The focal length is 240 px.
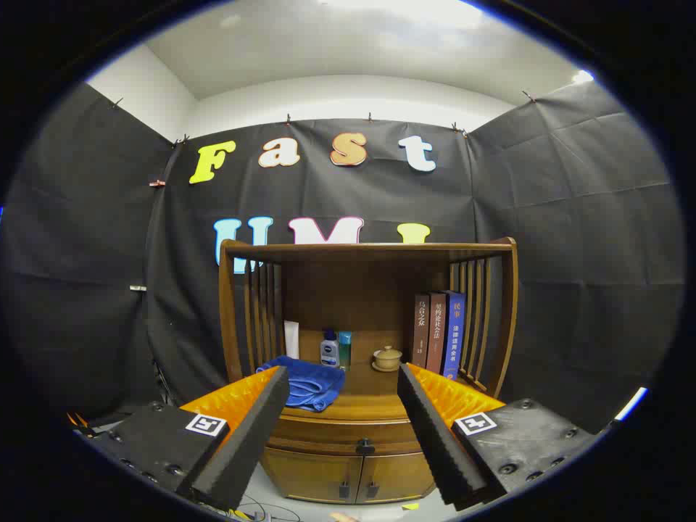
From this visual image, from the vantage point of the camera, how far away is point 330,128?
128.9 cm

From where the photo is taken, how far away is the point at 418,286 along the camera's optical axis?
0.719m

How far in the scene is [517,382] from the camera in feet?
2.359

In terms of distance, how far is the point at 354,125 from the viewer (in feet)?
4.270

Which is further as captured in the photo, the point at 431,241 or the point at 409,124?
the point at 409,124

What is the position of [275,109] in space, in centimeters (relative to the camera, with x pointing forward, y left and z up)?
(138.4, 54.3, 133.4)

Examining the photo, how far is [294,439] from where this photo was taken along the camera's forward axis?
1.134ft

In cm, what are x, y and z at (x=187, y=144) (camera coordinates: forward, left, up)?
(122.7, 116.0, 99.5)

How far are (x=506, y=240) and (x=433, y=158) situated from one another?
107.5cm

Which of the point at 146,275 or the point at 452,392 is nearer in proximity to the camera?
the point at 452,392

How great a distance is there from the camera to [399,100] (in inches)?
55.57

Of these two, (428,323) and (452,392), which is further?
(428,323)

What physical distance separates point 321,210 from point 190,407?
3.769 ft

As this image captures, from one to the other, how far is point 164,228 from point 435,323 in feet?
4.822

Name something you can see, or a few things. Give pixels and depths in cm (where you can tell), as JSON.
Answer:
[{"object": "cabinet doors", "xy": [346, 475]}, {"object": "small bottle", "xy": [329, 349], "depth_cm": 65.9}, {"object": "folded blue cloth", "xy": [304, 382], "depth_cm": 44.3}, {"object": "closed drawer", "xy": [346, 433], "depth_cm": 34.2}]

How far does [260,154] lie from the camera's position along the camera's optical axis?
4.043 feet

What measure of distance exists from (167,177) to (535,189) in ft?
6.969

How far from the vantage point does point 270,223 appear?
113.9 cm
